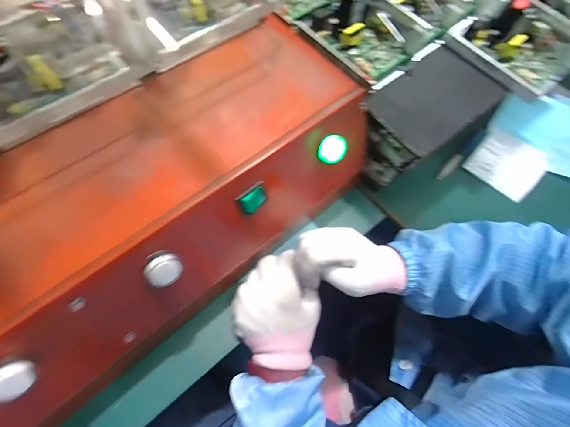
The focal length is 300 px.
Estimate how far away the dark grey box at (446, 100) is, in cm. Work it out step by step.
Edges: (392, 133), (479, 68)
Physical size ≈ 12.5 cm
Size in pixels = √((479 − 392)² + (133 − 68)²) = 109 px
Depth = focal length × physical size ÷ size in pixels = 300 × 12.5 ÷ 109 = 34.4 cm
